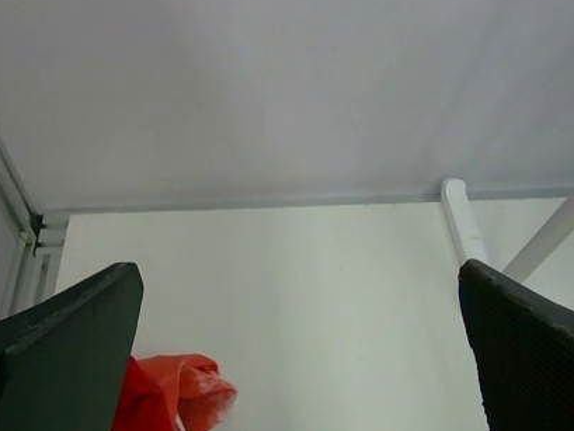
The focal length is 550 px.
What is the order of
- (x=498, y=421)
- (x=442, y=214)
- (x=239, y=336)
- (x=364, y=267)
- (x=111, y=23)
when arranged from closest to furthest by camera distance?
1. (x=498, y=421)
2. (x=111, y=23)
3. (x=239, y=336)
4. (x=364, y=267)
5. (x=442, y=214)

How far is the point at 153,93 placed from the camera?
23.49 inches

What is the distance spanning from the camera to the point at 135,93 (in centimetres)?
59.4

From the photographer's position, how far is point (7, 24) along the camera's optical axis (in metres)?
0.52

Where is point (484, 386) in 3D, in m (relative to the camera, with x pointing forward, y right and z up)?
(0.129, 0.047, -0.040)

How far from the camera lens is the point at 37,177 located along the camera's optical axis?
68.0 cm

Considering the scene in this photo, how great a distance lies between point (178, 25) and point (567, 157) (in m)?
0.55

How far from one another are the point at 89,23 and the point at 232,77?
0.15 metres

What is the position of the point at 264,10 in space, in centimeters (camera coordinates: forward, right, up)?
(53.2, -2.2, 20.1)

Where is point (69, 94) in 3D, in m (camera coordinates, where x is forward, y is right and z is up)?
(0.588, -0.235, 0.130)

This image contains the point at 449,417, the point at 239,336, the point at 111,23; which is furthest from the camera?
the point at 239,336

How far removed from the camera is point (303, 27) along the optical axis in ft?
1.80

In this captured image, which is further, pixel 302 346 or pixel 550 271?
pixel 550 271

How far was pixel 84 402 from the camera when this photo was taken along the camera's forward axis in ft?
0.38

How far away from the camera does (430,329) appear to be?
2.097 ft

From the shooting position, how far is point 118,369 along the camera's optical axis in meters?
0.14

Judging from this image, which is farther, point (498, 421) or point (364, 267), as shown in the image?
point (364, 267)

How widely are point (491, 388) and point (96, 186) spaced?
0.65 m

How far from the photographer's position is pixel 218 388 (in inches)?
17.45

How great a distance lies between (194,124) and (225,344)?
0.25 m

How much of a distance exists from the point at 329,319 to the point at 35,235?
40.1 centimetres

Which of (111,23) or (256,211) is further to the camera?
(256,211)

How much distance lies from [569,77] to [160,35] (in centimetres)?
46.9
